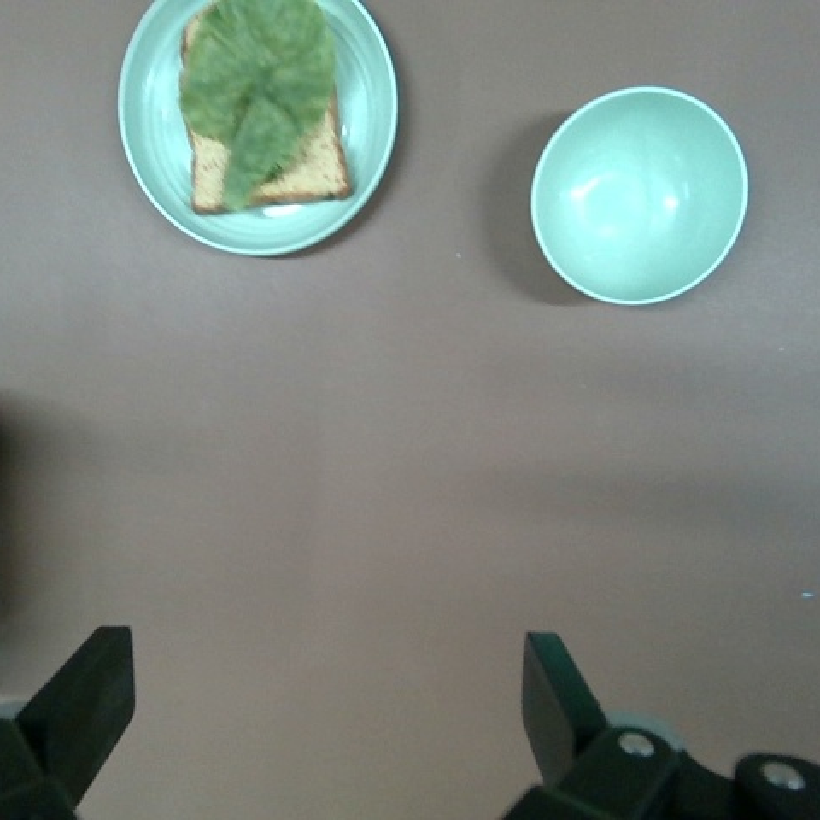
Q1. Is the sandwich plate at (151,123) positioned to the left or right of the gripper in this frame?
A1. left

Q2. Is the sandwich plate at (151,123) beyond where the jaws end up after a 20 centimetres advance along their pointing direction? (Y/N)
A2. Y

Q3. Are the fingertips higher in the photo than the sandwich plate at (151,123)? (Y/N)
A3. N

